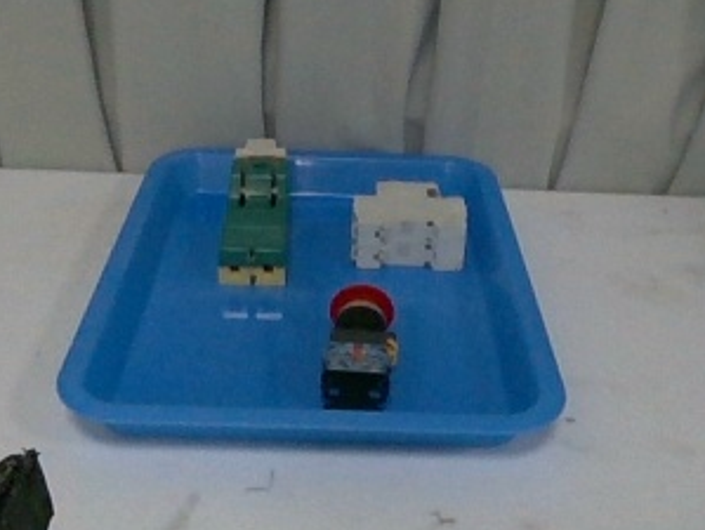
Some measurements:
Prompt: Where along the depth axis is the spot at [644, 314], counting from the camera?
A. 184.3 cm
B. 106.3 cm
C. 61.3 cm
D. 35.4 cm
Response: C.

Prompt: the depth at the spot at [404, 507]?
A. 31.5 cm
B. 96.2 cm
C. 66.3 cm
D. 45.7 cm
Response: D.

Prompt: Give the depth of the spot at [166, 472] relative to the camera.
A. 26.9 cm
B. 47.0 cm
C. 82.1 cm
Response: B.

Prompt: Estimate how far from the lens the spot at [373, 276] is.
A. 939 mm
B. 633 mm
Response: B.

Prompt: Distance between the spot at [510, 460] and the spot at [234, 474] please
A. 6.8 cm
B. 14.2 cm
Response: B.

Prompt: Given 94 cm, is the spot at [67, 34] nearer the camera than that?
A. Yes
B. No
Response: A.

